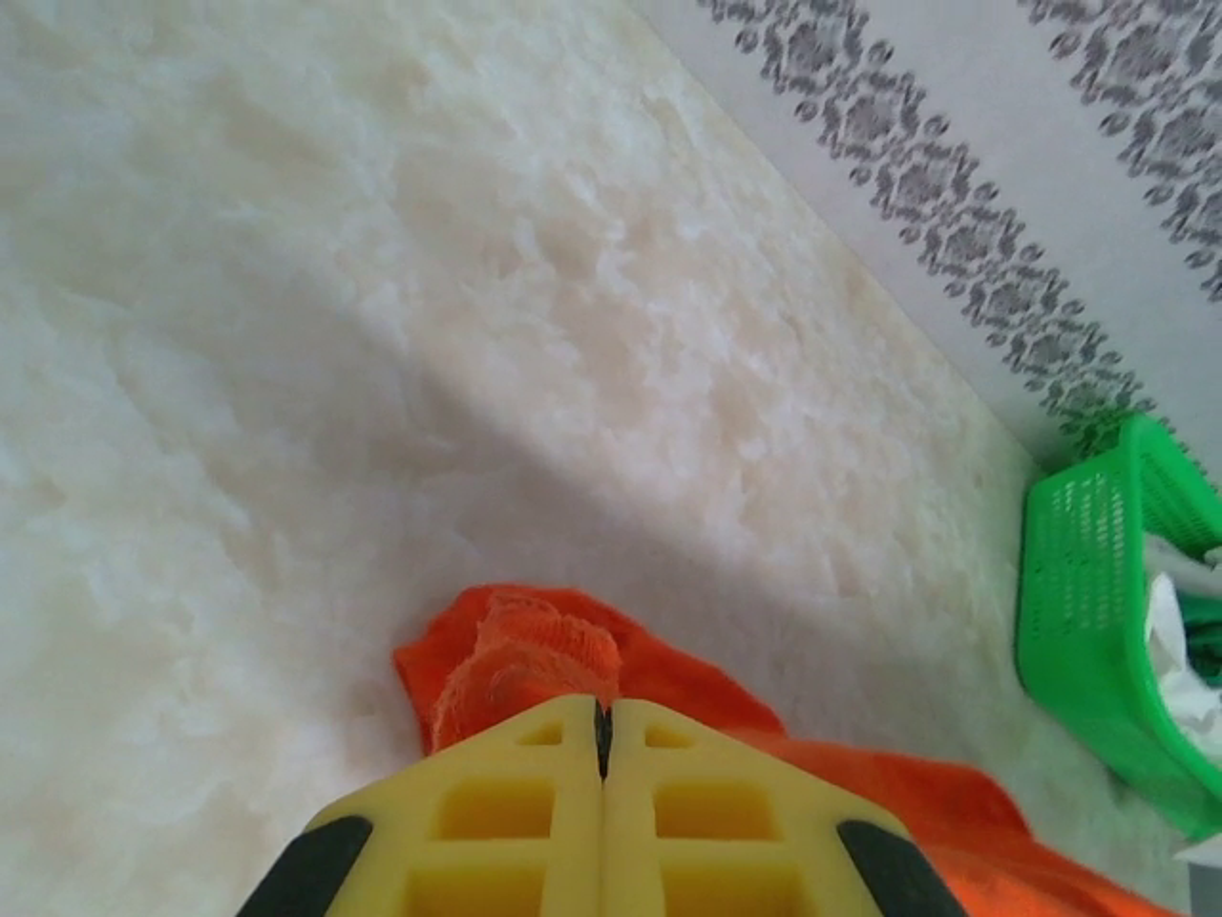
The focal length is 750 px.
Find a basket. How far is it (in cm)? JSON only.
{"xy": [1089, 612], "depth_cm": 51.2}
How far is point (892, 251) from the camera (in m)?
0.553
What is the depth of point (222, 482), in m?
0.261
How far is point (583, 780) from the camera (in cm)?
7.1
